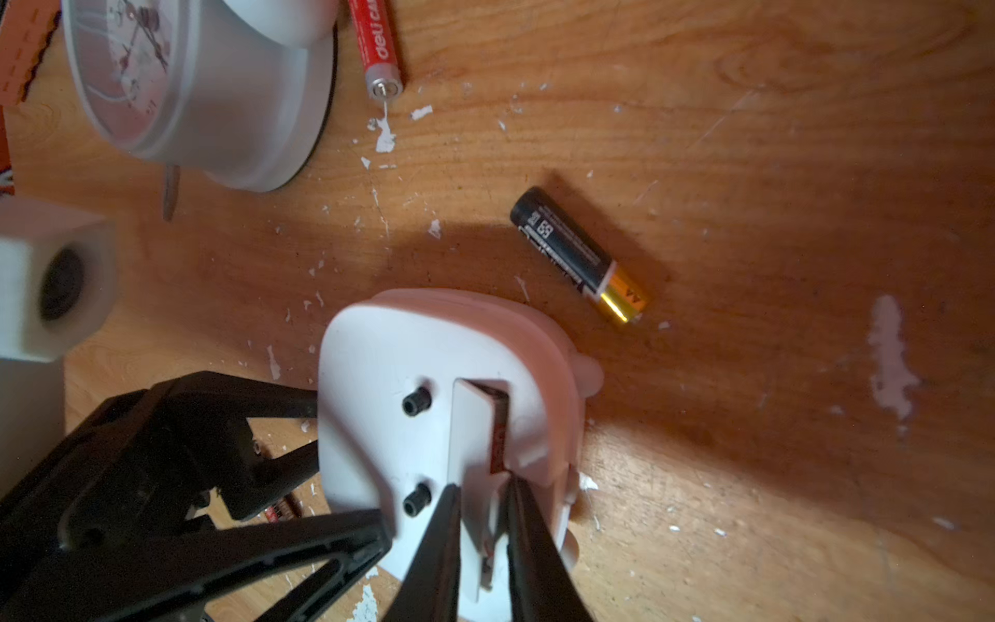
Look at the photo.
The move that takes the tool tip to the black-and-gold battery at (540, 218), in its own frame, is 1.6 centimetres to the right, 6.2 centimetres up and 4.4 centimetres forward.
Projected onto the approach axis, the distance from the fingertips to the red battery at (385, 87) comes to 9.3 centimetres.
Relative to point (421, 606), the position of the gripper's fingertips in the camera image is higher.
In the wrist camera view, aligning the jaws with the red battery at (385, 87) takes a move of 4.1 centimetres to the left and 9.7 centimetres up.
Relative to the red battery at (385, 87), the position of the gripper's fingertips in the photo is lower.
